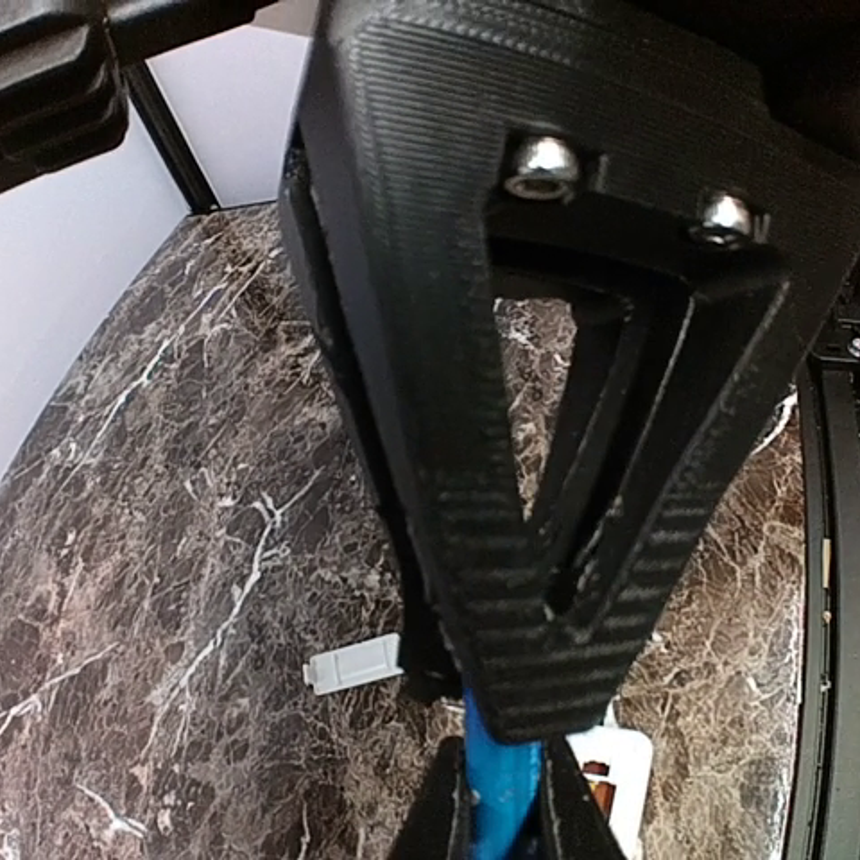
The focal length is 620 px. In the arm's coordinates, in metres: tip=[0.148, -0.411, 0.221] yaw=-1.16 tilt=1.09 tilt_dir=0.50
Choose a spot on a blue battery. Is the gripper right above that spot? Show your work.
Blue battery: at (502, 789)
Spot straight below the gripper: (505, 757)
Error right in the image: about 0.002 m
Error up in the image: about -0.007 m
Image right, in the arm's axes = (cos(yaw), sin(yaw)) = (cos(-1.16), sin(-1.16)) = (0.399, -0.917)
Image up, in the arm's axes = (-sin(yaw), cos(yaw)) = (0.917, 0.399)
Move = error right * image right + error up * image up = 0.002 * (0.399, -0.917) + (-0.007) * (0.917, 0.399) = (-0.006, -0.005) m
Target = tip + move = (0.148, -0.411) + (-0.006, -0.005) = (0.142, -0.416) m
Distance to move = sqrt((-0.006)^2 + (-0.005)^2) = 0.008 m
Lined up (within 0.02 m)? 0.008 < 0.02, so yes
